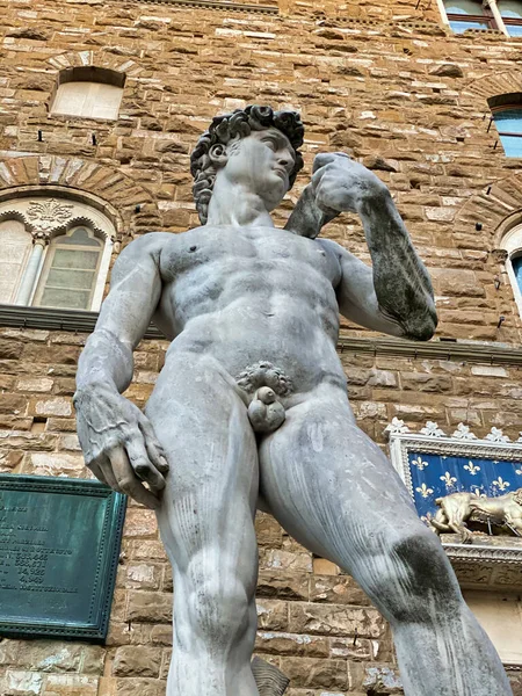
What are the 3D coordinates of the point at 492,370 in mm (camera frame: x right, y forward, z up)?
(1580, 6008, -154)

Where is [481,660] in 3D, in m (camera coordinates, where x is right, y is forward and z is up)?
(0.44, 1.75, -0.62)

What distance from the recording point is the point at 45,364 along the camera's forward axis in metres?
5.71

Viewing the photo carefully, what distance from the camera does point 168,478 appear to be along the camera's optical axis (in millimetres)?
2064

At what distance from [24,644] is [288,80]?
6362mm

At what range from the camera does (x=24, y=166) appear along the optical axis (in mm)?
7547

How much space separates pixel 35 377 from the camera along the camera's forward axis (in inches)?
221

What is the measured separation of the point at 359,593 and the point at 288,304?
2.46 metres

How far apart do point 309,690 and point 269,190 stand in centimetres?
237

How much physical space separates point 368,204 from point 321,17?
314 inches

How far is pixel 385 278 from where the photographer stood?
268 cm

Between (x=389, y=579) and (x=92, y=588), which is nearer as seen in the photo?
(x=389, y=579)

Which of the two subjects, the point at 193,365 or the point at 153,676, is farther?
the point at 153,676

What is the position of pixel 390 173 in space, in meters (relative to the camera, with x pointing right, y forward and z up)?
(1.15, 7.79, 1.55)

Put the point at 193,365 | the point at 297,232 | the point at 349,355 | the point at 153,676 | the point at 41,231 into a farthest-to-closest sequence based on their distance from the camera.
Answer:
the point at 41,231 → the point at 349,355 → the point at 153,676 → the point at 297,232 → the point at 193,365

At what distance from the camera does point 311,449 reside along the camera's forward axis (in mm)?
2139

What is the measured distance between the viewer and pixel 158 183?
739 cm

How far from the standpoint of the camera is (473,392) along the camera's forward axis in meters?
5.84

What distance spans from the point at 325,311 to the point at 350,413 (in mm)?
430

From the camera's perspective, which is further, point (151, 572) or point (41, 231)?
point (41, 231)

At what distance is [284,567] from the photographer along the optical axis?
4.62m

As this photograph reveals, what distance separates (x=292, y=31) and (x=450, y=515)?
259 inches

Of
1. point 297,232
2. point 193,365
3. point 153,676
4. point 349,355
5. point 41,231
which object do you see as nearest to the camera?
point 193,365
